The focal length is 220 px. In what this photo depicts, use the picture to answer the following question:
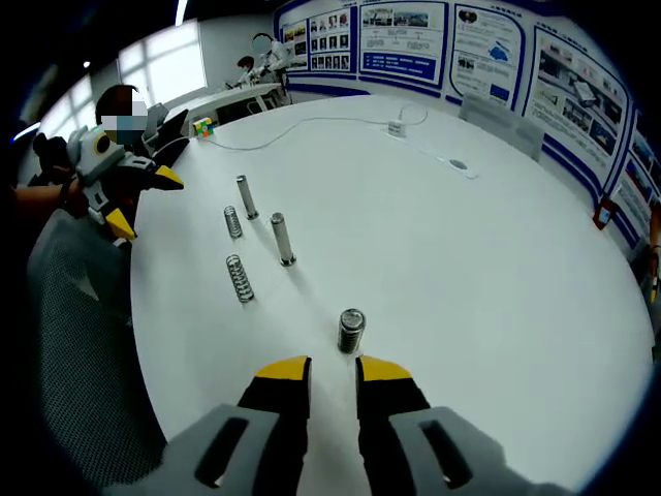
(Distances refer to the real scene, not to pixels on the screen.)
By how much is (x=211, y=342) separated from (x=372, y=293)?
15.4 cm

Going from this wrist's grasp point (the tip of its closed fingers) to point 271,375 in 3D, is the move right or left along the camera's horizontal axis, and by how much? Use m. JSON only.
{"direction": "left", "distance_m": 0.032}

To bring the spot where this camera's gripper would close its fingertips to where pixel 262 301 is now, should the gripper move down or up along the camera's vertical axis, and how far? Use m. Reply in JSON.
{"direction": "up", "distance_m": 0.020}

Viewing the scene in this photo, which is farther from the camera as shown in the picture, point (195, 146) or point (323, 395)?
point (195, 146)

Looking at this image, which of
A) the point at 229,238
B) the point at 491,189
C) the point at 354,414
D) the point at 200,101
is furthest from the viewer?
the point at 200,101

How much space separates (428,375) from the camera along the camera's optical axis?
0.144 meters

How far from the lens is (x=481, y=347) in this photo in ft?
0.501

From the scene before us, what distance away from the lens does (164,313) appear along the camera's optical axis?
0.567 ft

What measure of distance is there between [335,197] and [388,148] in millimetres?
215

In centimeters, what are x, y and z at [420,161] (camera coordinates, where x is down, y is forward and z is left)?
(-17.8, 36.5, -16.5)

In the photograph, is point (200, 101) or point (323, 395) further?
point (200, 101)

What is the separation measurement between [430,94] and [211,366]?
254.0cm

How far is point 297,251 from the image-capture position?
8.85 inches

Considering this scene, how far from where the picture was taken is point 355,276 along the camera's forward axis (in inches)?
8.07

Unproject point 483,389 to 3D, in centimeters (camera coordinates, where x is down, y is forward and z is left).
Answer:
(11.5, 12.8, -12.9)

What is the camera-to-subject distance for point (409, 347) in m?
0.160

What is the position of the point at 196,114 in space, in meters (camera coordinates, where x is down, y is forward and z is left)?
(-1.262, 1.350, 1.232)

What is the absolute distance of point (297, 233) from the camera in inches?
9.55

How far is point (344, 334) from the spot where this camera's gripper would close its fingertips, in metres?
0.013

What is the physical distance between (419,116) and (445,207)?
22.85 inches

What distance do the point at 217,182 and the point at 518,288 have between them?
18.81 inches

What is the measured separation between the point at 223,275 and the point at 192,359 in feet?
0.305

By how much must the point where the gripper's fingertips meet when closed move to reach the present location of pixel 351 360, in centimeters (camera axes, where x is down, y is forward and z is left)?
(2.0, 3.0, -0.9)

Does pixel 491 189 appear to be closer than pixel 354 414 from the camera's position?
No

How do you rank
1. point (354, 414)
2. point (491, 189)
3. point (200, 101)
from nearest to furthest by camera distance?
point (354, 414)
point (491, 189)
point (200, 101)

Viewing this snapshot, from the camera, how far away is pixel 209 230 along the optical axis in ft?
0.815

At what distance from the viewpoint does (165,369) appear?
0.137 metres
